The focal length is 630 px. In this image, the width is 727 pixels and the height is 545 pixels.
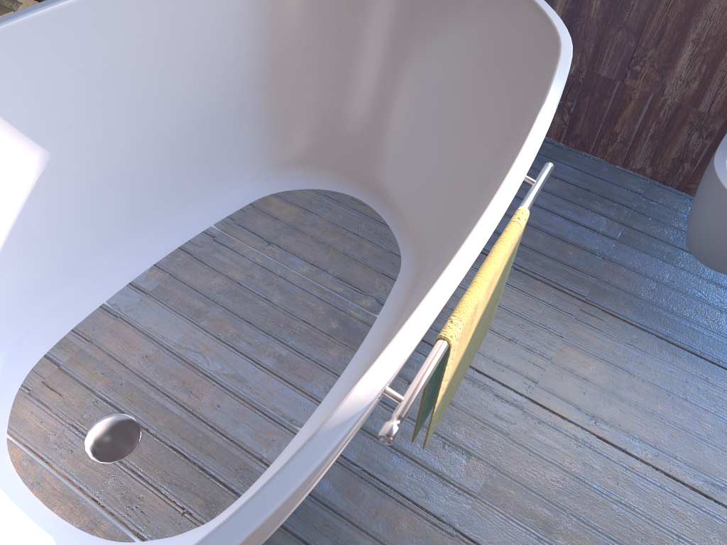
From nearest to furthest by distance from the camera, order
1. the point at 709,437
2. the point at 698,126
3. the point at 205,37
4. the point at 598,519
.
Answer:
1. the point at 598,519
2. the point at 709,437
3. the point at 205,37
4. the point at 698,126

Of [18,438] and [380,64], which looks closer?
[18,438]

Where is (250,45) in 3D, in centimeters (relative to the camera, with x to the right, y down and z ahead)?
(-33, -67, 186)

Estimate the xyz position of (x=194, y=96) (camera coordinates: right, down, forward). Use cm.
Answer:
(-48, -50, 180)

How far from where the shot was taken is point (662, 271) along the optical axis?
6.21 feet

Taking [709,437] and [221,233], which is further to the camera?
[221,233]

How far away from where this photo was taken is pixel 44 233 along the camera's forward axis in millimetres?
1574

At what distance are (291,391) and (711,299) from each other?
48.9 inches

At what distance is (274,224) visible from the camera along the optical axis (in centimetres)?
193

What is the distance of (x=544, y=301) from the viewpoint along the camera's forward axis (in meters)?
1.78

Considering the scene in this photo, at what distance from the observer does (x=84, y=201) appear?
1.64 meters

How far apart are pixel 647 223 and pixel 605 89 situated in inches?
18.5

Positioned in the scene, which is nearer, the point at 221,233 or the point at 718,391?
the point at 718,391

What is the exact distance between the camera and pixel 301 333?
1.66 m

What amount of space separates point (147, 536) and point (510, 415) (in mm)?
858

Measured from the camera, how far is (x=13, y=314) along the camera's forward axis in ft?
5.06

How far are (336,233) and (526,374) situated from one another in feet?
2.28

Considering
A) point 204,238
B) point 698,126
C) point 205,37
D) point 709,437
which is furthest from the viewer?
point 698,126

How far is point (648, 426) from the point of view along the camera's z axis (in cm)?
153

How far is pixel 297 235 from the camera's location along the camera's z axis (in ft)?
6.24

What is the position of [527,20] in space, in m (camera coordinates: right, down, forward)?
(0.42, -0.64, 1.60)

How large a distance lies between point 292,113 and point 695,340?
1363mm

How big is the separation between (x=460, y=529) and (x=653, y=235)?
118cm
